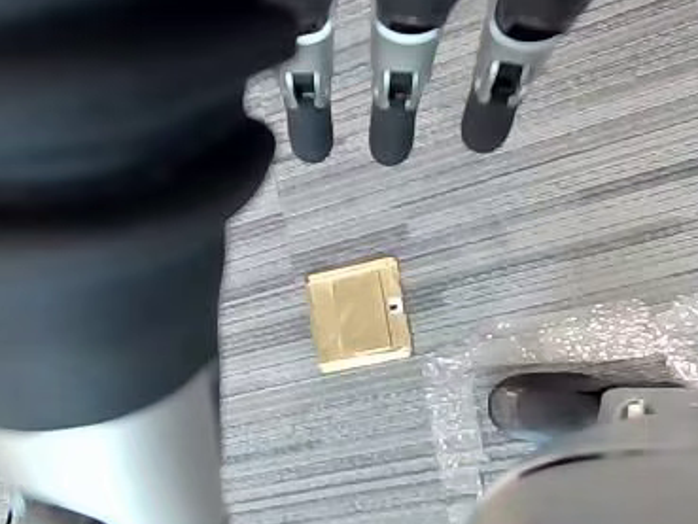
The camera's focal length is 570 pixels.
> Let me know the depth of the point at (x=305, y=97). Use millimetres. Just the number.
131
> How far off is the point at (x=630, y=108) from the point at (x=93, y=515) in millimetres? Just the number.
620
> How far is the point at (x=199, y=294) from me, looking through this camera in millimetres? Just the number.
59
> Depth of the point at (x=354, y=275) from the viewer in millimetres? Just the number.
652
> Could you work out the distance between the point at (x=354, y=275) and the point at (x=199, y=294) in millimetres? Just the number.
593
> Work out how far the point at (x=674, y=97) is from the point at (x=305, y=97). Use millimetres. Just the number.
557
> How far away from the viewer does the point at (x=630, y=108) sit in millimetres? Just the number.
566
